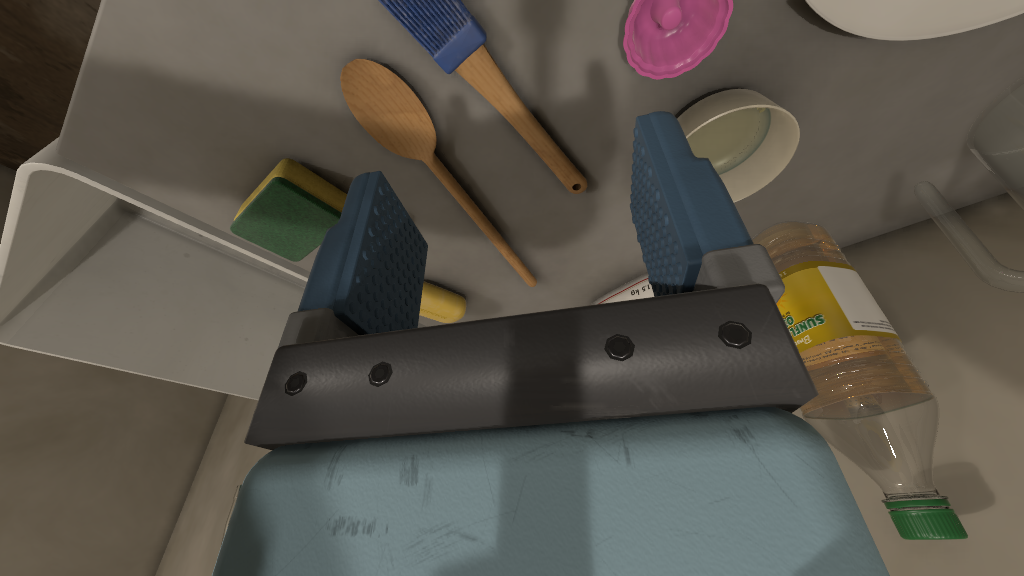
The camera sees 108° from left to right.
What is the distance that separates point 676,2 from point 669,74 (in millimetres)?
37

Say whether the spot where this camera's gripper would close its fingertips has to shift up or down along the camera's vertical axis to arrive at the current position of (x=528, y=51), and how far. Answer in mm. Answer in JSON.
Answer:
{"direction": "up", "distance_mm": 126}

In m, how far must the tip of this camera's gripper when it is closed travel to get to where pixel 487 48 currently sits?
0.178

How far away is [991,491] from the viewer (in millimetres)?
301

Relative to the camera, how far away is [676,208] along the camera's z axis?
8.5 centimetres

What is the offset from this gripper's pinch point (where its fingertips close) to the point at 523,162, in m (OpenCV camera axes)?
(0.009, -0.076, 0.200)

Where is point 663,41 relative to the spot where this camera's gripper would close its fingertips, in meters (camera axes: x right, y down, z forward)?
(0.098, -0.128, 0.119)

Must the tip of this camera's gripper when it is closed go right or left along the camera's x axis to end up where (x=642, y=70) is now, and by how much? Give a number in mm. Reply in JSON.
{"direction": "right", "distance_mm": 81}

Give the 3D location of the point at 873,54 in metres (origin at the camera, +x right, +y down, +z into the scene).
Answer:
(0.247, -0.160, 0.259)

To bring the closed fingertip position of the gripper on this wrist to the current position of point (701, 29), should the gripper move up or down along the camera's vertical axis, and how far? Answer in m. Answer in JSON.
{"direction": "up", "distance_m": 0.125}

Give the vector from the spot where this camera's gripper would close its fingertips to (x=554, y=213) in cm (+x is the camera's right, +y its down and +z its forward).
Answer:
(4.2, -4.2, 25.2)

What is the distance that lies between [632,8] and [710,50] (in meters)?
0.057

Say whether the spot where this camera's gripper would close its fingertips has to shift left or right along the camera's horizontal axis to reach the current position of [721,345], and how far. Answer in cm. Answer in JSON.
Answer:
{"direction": "right", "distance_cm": 3.2}

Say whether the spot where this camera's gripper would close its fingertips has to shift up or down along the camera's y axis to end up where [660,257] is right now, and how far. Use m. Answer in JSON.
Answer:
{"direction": "down", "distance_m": 0.025}

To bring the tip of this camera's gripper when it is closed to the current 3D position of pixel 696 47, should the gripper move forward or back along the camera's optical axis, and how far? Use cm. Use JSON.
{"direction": "forward", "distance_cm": 10.5}

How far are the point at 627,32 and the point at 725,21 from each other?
5.5 cm

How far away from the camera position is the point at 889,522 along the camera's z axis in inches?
12.86

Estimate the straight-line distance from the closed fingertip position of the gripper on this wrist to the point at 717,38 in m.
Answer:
0.192

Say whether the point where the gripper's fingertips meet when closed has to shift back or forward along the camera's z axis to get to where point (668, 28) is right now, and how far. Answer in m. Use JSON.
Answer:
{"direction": "forward", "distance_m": 0.099}

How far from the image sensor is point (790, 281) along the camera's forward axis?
1.189 ft
